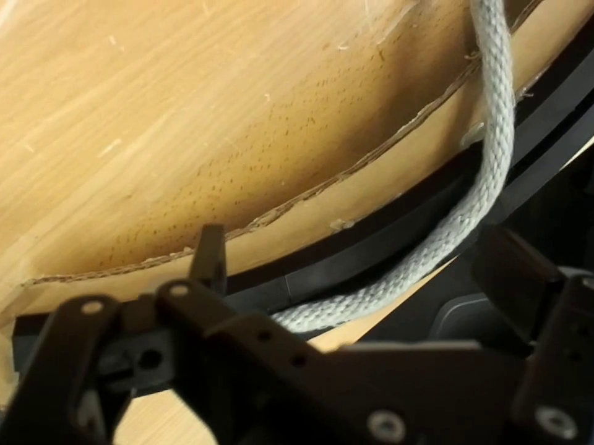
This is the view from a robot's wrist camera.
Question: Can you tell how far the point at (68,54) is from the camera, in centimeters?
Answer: 25.0 cm

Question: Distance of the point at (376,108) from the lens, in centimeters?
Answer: 34.6 cm

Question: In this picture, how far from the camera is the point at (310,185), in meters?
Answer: 0.353 m

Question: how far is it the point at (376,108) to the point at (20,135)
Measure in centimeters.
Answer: 24.0 cm

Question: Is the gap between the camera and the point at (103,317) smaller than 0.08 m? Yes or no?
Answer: No

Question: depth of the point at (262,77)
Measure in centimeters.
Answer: 30.0 cm

